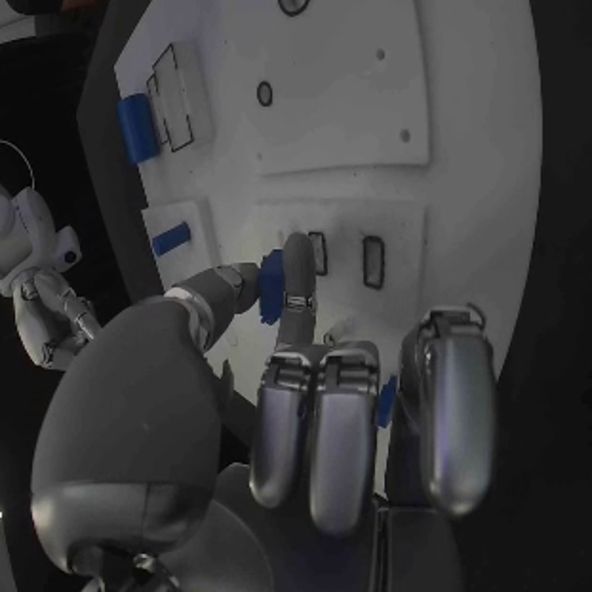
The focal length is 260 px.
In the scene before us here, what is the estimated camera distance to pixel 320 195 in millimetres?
157

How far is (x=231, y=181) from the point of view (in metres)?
0.20

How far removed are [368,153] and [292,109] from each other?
0.05 metres

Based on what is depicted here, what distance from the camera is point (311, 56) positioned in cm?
11.5

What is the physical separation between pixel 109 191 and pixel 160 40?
35.2 cm

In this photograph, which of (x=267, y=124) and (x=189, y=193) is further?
(x=189, y=193)

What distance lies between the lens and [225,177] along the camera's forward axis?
203 mm

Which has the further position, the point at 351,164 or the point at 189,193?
the point at 189,193

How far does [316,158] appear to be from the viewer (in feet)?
0.46

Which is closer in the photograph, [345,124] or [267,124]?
[345,124]

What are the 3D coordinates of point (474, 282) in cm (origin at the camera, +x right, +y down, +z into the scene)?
(9.0, -0.7, 11.6)

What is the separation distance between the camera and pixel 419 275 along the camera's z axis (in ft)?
0.41

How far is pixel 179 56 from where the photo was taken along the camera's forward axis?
0.15 meters

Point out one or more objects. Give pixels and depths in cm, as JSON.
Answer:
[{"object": "board", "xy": [353, 73], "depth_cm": 10.8}]

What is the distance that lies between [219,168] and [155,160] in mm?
125

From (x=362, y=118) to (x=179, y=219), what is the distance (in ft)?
0.67

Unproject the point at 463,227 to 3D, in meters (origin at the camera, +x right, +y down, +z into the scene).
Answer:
(0.080, -0.026, 0.111)

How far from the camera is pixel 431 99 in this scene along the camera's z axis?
0.10 m
